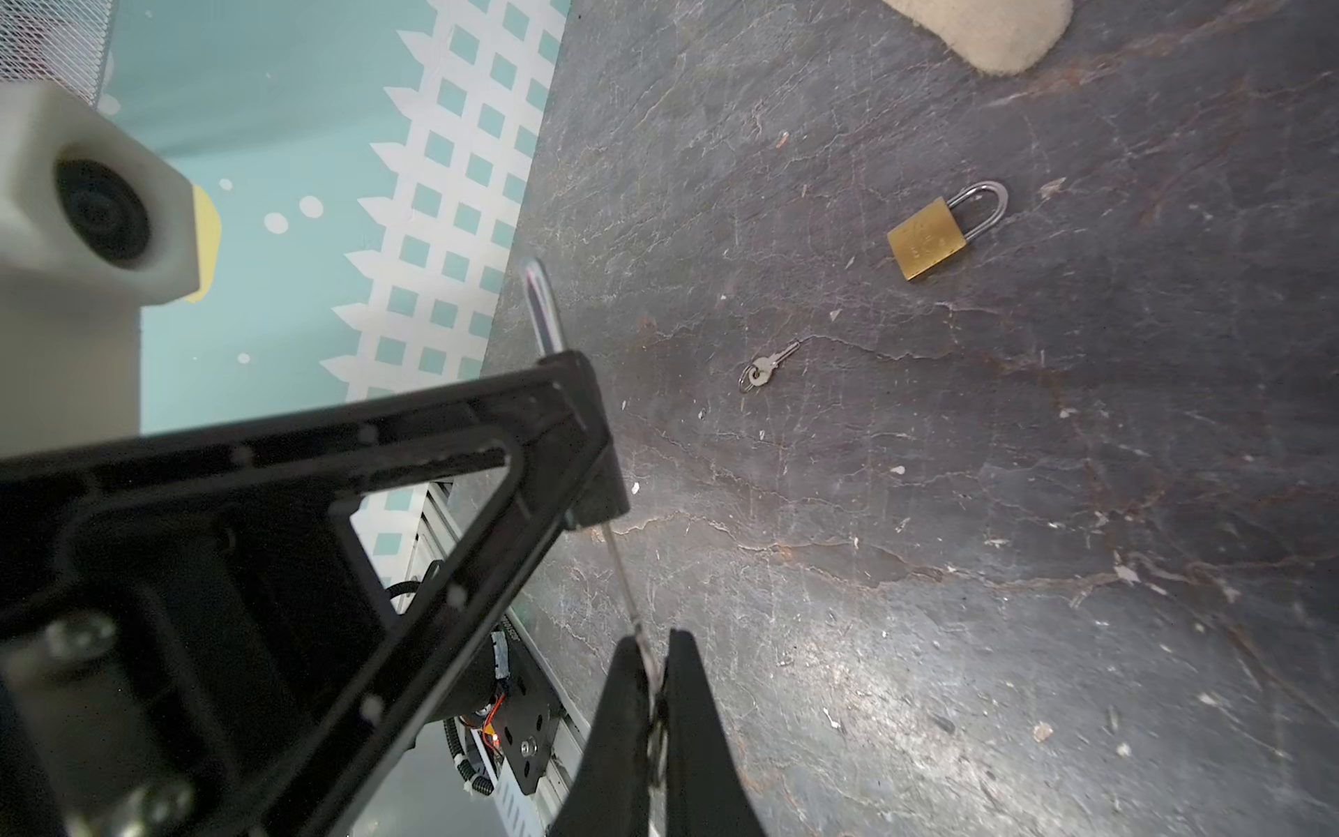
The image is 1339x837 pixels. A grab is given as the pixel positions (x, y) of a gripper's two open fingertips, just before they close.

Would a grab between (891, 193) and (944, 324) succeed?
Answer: Yes

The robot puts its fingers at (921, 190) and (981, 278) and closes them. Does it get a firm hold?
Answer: Yes

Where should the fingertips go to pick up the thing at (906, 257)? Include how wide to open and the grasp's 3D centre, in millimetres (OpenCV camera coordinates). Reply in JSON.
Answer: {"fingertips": [[923, 190], [980, 276]], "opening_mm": 47, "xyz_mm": [121, -66, 194]}

